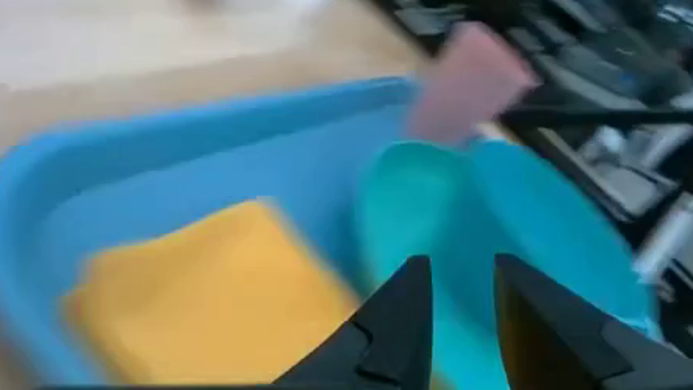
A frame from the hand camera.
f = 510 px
Prompt: Which of pixel (287, 21) or pixel (96, 174) is the shorter distance from the camera?
Response: That would be pixel (96, 174).

Prompt: Compute the depth of pixel (166, 284) in camera coordinates.
Response: About 226 mm from the camera.

Prompt: If I drew a straight line from pixel (64, 281) to pixel (315, 337), how long would it be?
Response: My estimate is 108 mm.

